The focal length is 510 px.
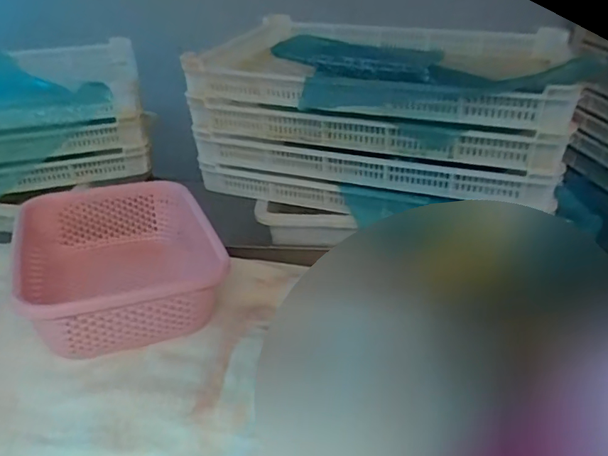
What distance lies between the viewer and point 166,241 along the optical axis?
858mm

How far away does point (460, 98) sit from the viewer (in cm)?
67.6

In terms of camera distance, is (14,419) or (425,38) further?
(425,38)

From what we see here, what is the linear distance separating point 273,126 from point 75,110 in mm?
363

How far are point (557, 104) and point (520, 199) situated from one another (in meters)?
0.148

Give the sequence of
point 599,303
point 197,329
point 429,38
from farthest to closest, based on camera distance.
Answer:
point 599,303
point 429,38
point 197,329

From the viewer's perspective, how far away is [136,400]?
574 mm

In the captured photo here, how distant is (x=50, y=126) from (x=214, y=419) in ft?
2.016

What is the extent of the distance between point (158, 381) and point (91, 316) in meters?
0.110

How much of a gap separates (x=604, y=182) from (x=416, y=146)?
883 millimetres

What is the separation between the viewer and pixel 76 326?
573 mm

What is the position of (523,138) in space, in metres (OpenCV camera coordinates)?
(0.292, -0.119, 0.678)

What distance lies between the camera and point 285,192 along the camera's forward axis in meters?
0.871

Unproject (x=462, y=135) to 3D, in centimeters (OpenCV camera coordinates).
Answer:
(21.9, -12.8, 70.4)

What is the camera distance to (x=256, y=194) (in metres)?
0.902

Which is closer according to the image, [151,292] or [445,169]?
[151,292]

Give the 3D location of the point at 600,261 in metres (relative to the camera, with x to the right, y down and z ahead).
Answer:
(0.821, 0.091, 1.416)

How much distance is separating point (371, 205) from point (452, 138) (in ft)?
0.546

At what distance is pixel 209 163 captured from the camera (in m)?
0.887

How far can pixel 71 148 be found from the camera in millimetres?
922

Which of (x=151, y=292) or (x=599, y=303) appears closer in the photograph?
(x=151, y=292)

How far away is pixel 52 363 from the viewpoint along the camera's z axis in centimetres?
62.4

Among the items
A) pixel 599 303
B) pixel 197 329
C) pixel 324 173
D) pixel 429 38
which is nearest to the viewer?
pixel 197 329
